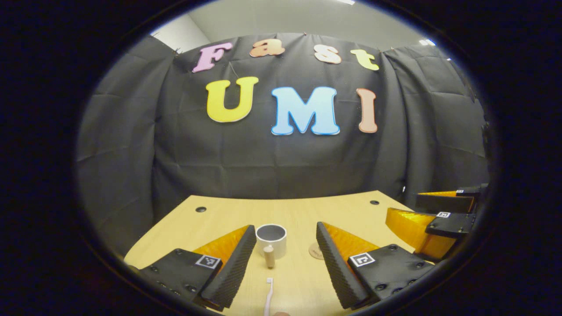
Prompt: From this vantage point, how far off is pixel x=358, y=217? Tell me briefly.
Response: 489 millimetres from the camera.

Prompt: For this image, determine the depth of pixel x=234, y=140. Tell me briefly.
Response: Roughly 740 millimetres.

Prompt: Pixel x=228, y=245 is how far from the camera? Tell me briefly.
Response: Somewhere near 89 millimetres.

